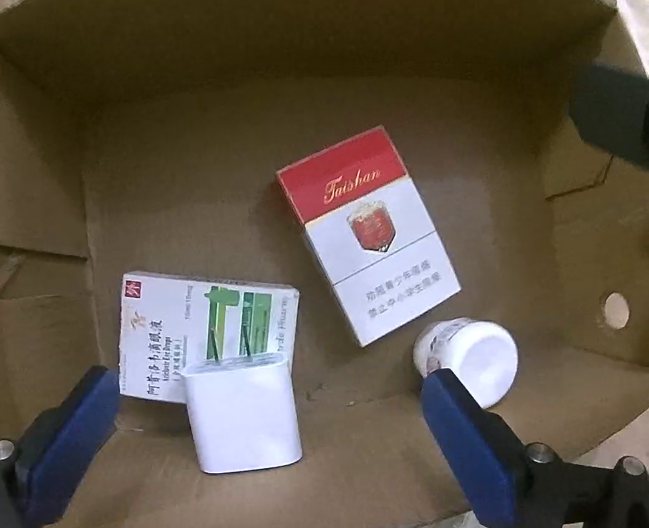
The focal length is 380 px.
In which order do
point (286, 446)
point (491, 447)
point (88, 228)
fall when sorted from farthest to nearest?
point (88, 228)
point (286, 446)
point (491, 447)

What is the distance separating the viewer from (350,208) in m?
0.164

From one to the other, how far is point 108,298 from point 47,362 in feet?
0.186

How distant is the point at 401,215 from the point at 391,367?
0.075 meters

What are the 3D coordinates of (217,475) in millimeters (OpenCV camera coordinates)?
(-39, 82, 129)

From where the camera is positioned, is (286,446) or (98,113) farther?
(98,113)

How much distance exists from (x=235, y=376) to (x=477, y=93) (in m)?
0.206

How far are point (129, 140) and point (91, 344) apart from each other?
0.110 metres

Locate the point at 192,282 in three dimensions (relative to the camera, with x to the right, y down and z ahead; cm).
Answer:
(-5.6, 0.8, 15.8)

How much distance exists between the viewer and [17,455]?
54 mm

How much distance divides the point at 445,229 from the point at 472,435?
0.429 ft

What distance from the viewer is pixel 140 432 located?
165mm

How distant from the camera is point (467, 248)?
7.64 inches

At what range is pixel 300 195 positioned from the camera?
162 mm

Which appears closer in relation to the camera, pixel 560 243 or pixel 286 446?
pixel 286 446

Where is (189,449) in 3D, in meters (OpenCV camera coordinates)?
(-0.058, 0.084, 0.151)

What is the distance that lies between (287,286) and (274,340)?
0.080ft

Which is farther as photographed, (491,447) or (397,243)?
(397,243)

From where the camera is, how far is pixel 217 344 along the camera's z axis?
158 mm

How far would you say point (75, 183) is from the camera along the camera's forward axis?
17.0 cm

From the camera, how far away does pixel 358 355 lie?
18.5 cm

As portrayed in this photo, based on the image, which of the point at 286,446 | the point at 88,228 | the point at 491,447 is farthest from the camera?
the point at 88,228

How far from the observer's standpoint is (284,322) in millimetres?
164
